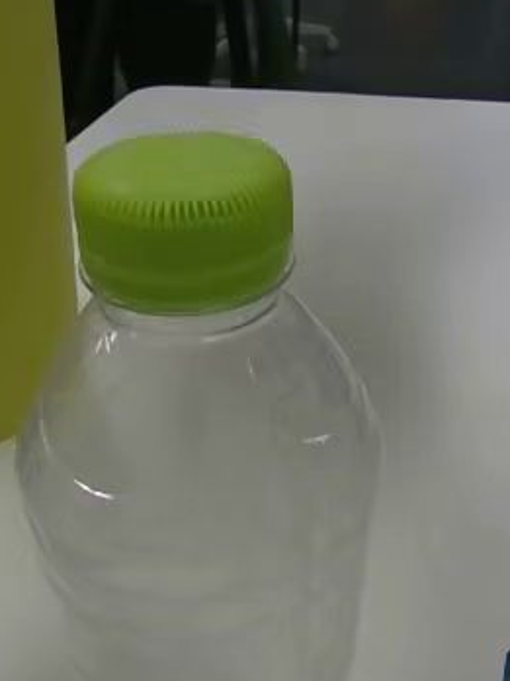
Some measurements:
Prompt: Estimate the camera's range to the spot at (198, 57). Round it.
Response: Close to 1.43 meters.

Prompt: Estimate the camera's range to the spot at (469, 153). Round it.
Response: Close to 0.68 meters.

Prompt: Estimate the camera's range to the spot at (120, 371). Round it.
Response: Close to 0.11 meters.

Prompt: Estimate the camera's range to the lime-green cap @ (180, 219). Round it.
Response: Close to 0.10 meters.

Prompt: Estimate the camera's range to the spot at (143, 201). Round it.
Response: Close to 0.10 meters.

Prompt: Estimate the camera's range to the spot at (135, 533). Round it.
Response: Close to 0.12 meters.

